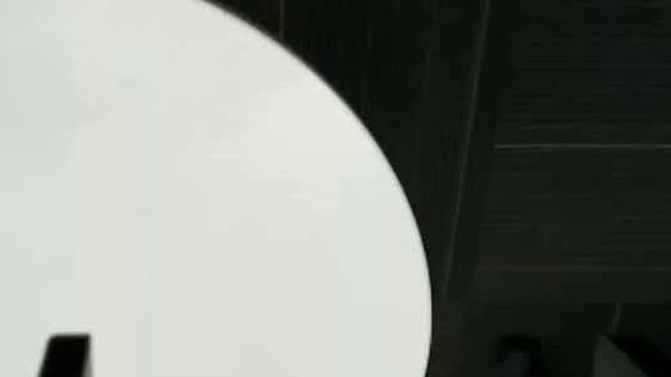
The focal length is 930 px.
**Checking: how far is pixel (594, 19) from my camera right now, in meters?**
The depth is 1.44 meters.

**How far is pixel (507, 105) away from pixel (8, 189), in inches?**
I'd say 39 inches.

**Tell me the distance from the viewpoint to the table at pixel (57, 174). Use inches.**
About 25 inches from the camera.

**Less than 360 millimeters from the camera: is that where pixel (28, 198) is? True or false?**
false

